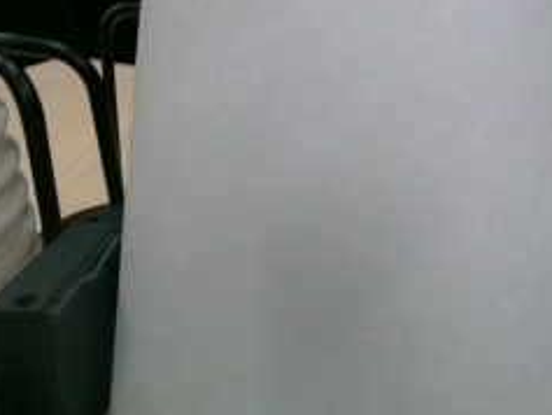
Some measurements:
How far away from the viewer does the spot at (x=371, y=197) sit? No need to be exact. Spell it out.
Fifty-four millimetres

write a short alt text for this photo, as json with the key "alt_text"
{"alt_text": "a plain pale grey surface fills most of a close-up view, with dark curved bars and a dark block at the left"}

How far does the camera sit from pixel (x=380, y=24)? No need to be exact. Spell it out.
Fifty-three millimetres

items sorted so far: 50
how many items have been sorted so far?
50 items so far

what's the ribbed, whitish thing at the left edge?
it looks like a pale, ridged object, maybe a bit of coiled hose or tubing, but it's mostly cut off.

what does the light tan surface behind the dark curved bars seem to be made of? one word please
wood

